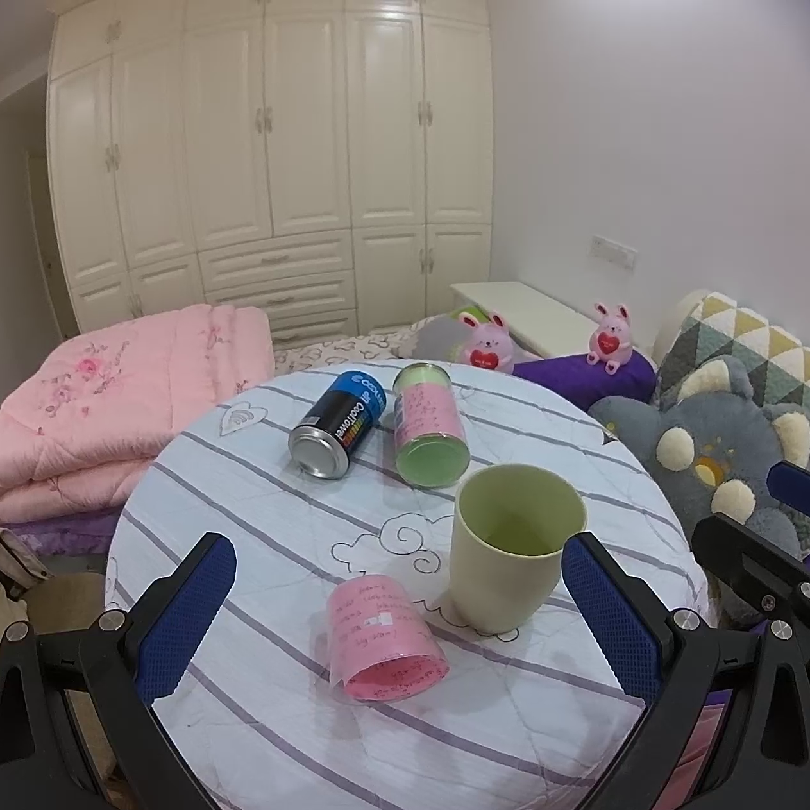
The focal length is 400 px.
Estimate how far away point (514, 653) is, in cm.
22.4
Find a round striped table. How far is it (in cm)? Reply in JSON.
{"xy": [290, 514], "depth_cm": 33.8}
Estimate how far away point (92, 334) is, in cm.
117.9
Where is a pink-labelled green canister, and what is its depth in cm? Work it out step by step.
Pixel: (428, 427)
Edge pixels: (395, 425), (462, 424)
Size in pixels = sqrt((462 - 395)^2 + (425 - 424)^2) = 67 px
Physical size ≈ 6.1 cm
Depth = focal length * physical size / size in pixels = 400 * 6.1 / 67 = 36.4 cm
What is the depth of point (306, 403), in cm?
48.3
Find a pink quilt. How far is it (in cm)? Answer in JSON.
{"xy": [117, 411], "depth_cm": 76.0}
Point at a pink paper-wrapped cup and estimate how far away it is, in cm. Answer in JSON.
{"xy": [383, 642], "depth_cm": 18.3}
